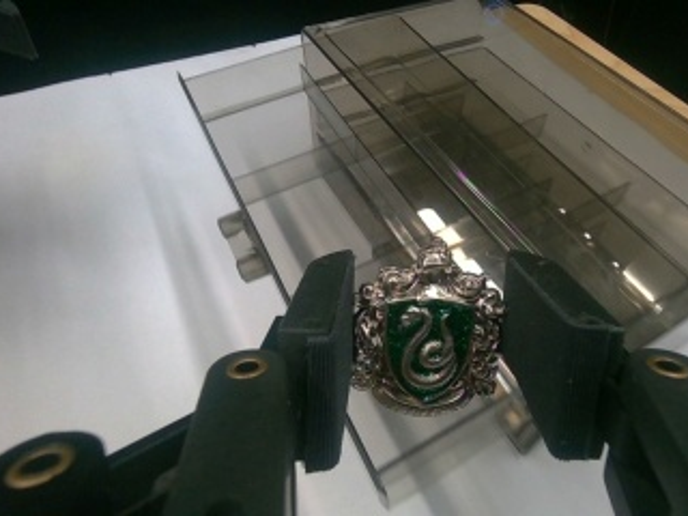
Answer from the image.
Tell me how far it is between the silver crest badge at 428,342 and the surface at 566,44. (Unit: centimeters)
It comes to 24.8 cm.
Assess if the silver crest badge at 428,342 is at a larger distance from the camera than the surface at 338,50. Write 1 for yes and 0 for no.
0
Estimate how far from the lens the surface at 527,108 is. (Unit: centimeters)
29.0 cm.
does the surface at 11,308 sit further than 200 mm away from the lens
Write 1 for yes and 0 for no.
1
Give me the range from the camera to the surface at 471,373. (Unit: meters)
Maybe 0.089 m.
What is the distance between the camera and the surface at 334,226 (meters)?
Approximately 0.313 m.
